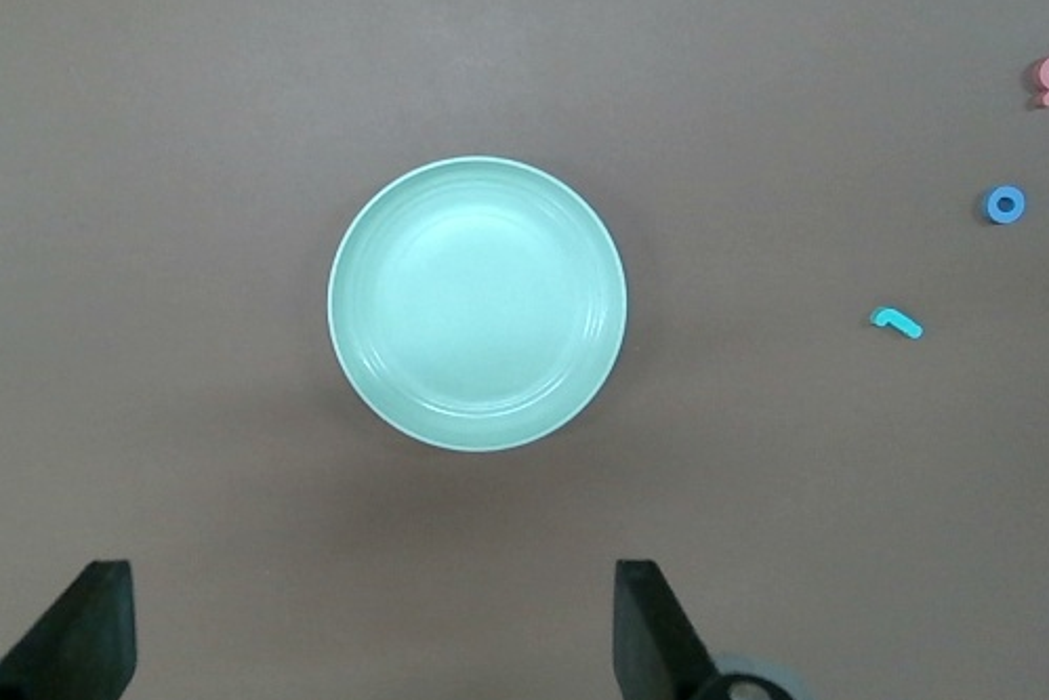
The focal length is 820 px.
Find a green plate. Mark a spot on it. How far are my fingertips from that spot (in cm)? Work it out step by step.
Where the fingertips would meet: pixel (375, 577), depth ≈ 16.4 cm
Green plate: pixel (478, 282), depth ≈ 55.9 cm
Forward = object depth − fingertip depth = 55.9 − 16.4 = 39.5 cm
Right of the fingertips ≈ 4.5 cm
Down from the fingertips ≈ -5.3 cm
Distance = √(forward² + right² + down²) = √(39.5² + 4.5² + (-5.3)²) = 40.1 cm
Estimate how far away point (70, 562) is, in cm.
59.2
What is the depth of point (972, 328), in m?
0.558
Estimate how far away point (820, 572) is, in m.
0.578
